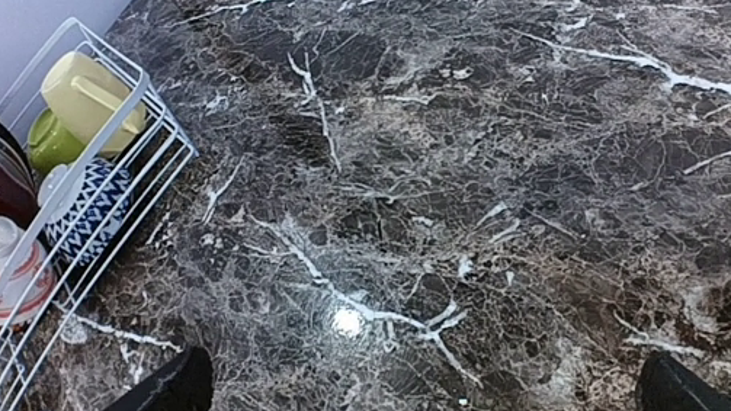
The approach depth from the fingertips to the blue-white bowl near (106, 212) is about 25.4 cm.
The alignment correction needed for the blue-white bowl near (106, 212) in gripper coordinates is 28.8 cm left and 14.2 cm down.
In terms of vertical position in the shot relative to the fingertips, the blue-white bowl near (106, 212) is further up.
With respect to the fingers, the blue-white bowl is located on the left.
